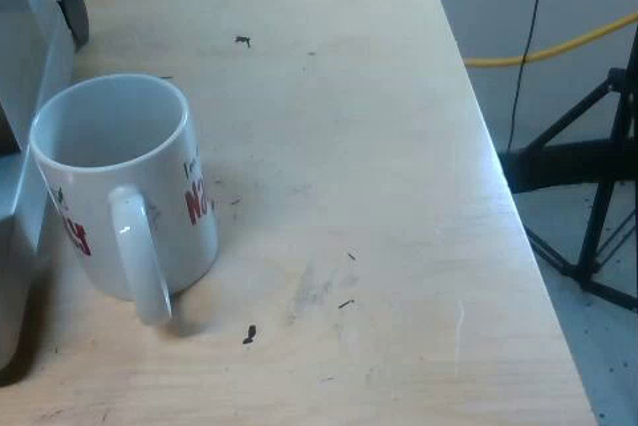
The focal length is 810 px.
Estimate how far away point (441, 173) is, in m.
0.51
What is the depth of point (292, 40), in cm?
62.5
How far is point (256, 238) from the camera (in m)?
0.49
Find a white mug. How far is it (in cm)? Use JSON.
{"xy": [113, 141], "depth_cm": 45.7}
